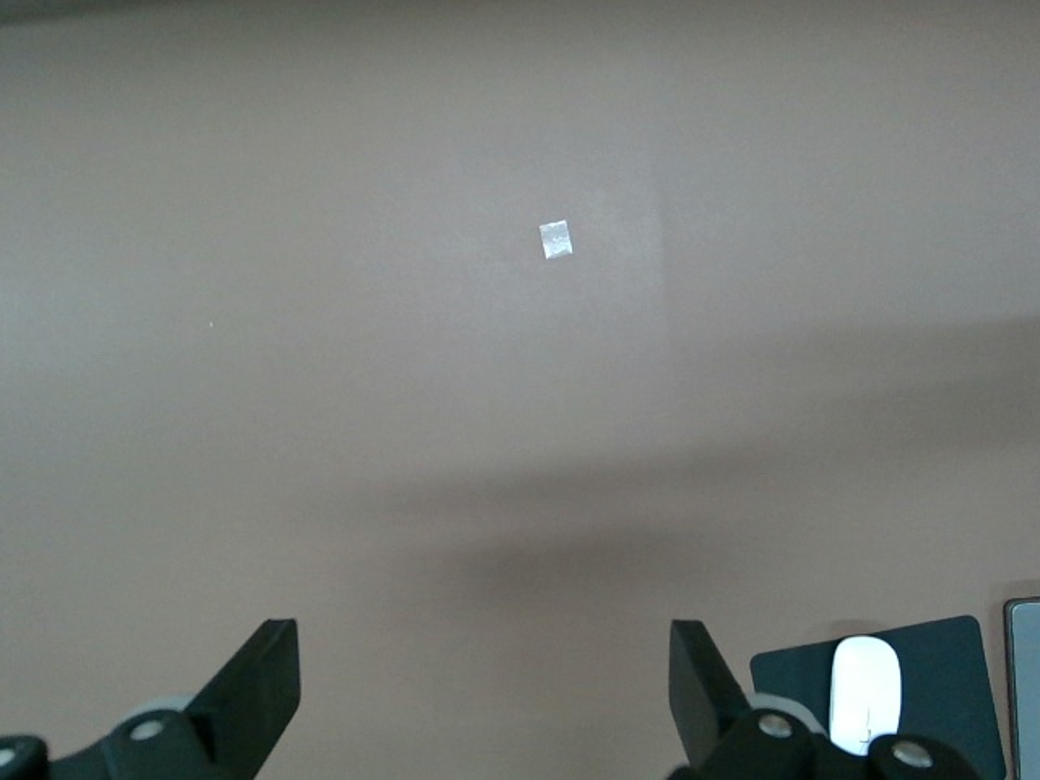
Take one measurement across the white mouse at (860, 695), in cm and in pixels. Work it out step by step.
Physical span ≈ 5.8 cm
Opposite edges: (831, 694), (900, 697)
Span in the image = √((900 - 831)² + (697 - 694)²) = 69 px
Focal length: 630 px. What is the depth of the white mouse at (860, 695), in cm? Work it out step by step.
Distance from the camera = focal length × physical span / span in the image = 630 × 5.8 / 69 = 53.0 cm
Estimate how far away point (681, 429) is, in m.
0.567
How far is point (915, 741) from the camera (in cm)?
9.6
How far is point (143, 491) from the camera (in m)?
0.606
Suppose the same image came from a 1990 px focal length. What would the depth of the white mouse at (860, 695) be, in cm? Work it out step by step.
Distance from the camera = focal length × physical span / span in the image = 1990 × 5.8 / 69 = 167.3 cm
